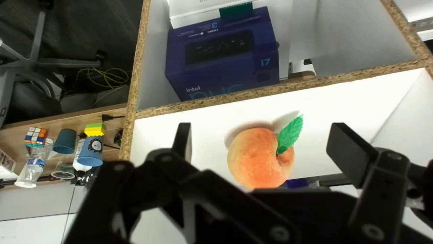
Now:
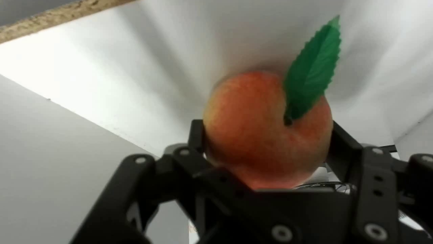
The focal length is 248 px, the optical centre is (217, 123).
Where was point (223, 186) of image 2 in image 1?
on the gripper
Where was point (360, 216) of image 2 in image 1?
on the gripper
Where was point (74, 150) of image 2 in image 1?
hidden
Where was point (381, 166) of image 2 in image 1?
on the gripper
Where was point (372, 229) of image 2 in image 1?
on the gripper
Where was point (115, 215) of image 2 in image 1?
on the gripper
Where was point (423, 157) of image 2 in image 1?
on the gripper
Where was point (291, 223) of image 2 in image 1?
on the gripper
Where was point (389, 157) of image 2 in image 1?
on the gripper
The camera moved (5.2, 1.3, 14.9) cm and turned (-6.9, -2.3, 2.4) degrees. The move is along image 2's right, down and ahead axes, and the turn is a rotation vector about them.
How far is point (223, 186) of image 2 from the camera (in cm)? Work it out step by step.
Match in image 1: it moves with the camera, so can't triangulate
Depth by eye ~ 8.7 cm
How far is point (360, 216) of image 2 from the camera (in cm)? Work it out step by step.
Match in image 1: it moves with the camera, so can't triangulate
Depth by eye ~ 7.2 cm
